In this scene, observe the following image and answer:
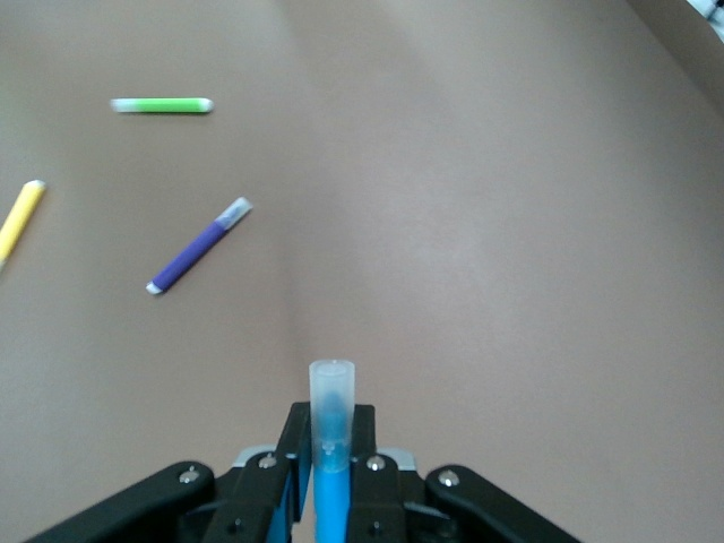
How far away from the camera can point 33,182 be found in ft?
1.73

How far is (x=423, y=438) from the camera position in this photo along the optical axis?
0.35 m

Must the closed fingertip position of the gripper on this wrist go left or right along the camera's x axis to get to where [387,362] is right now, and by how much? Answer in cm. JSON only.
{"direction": "right", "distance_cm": 3.0}

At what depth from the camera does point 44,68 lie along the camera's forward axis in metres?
0.60

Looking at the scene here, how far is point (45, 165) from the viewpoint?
1.785 feet

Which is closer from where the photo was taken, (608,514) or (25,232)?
(608,514)

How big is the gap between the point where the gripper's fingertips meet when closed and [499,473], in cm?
22.4

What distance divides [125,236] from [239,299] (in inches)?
6.54

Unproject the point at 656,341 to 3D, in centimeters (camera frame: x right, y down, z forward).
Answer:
(22.8, 5.3, 33.8)

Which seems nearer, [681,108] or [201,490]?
[201,490]

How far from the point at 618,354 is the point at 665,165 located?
0.17 metres

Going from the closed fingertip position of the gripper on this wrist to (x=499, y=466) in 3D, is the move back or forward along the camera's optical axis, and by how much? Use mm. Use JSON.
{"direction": "forward", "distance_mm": 170}

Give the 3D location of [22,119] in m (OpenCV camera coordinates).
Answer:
(-0.459, -0.207, 0.582)

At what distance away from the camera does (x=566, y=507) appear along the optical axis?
0.32 metres

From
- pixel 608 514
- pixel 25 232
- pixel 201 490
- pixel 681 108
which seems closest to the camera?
pixel 201 490

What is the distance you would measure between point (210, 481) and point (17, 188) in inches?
23.81

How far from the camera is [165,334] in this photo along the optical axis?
1.417 ft

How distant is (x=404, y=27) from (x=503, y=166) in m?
0.21

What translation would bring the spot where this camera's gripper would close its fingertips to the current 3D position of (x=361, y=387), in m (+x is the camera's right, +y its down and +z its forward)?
(0.008, 0.038, 0.211)

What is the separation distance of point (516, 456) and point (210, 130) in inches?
18.00

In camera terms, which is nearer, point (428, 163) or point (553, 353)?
point (553, 353)

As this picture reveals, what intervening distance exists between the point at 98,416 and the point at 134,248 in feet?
0.57

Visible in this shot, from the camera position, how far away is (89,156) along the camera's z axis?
1.748 feet

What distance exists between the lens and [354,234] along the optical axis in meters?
0.42

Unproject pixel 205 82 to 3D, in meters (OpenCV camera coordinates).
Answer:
(-0.195, -0.234, 0.531)

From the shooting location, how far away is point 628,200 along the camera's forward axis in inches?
14.85

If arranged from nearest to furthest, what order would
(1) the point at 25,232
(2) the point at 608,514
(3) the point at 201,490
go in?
1. (3) the point at 201,490
2. (2) the point at 608,514
3. (1) the point at 25,232
